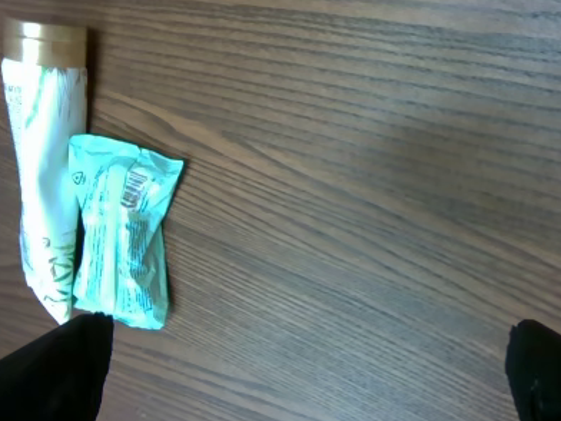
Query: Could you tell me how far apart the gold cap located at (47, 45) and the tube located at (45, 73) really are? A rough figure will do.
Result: Estimated: 2 cm.
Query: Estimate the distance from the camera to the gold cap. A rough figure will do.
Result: It's about 28 cm away.
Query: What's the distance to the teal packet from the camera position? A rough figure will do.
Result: 30 cm from the camera.
